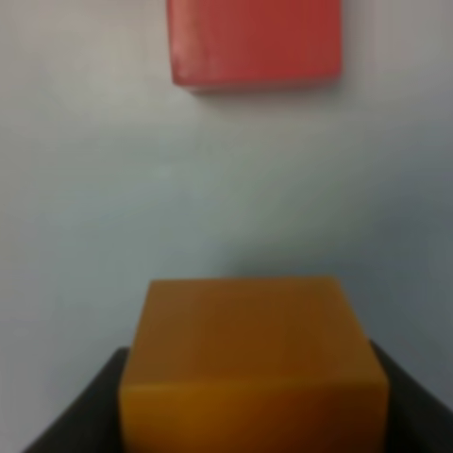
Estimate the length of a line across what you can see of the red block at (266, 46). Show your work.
Actual span ~ 4.0 cm
Opposite edges: (169, 46), (342, 46)
Span in pixels = 342 - 169 = 173 px
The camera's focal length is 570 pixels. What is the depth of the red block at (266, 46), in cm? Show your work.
Depth = focal length * actual span / span in pixels = 570 * 4.0 / 173 = 13.2 cm
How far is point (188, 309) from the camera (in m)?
0.121
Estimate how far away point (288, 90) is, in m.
0.172
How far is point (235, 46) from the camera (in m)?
0.133
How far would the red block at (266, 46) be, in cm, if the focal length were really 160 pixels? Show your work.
Depth = focal length * actual span / span in pixels = 160 * 4.0 / 173 = 3.7 cm
